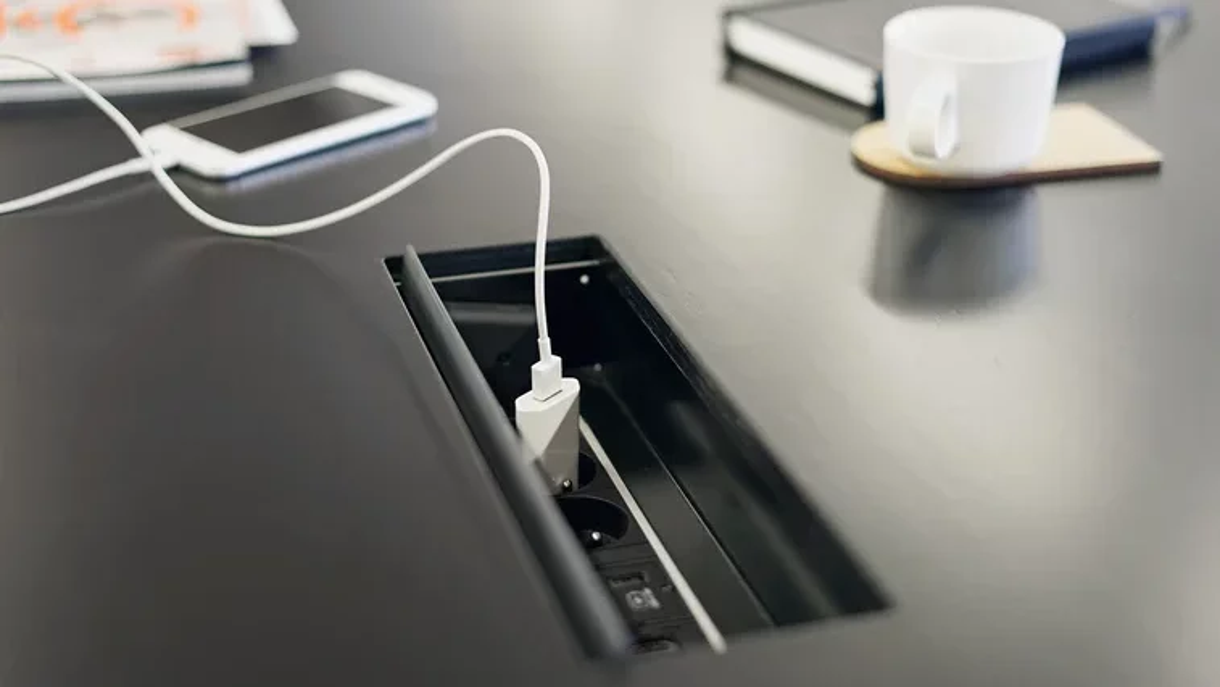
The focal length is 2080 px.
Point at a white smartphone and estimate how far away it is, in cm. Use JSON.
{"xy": [289, 123], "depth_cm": 86.3}
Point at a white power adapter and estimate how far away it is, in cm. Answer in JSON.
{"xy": [551, 420], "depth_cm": 70.0}
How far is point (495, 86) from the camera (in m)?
0.929
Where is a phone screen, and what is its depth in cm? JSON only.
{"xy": [284, 118], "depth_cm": 86.8}
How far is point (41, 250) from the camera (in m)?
0.756
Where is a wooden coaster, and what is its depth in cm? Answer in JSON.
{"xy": [1054, 162], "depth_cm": 82.7}
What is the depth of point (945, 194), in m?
0.814
